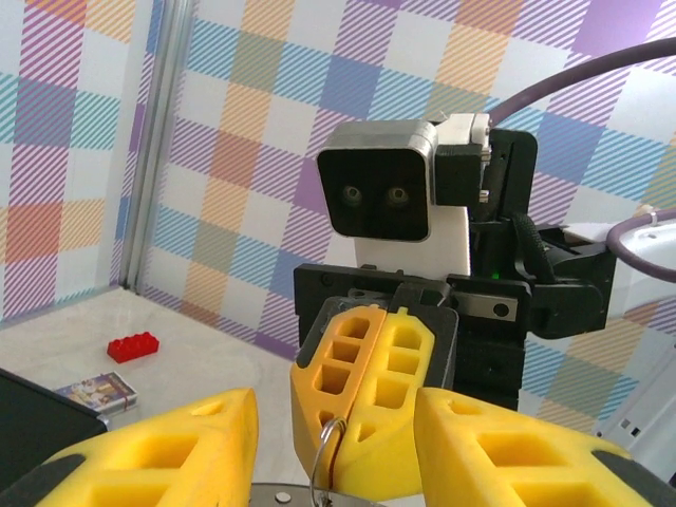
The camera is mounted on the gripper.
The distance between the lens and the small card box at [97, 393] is 49.4 centimetres.
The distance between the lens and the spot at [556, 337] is 24.5 centimetres.
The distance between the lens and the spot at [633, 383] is 66.6 centimetres.
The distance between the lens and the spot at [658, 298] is 28.5 centimetres.
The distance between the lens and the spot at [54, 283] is 69.9 centimetres.
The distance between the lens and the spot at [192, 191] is 81.1 centimetres.
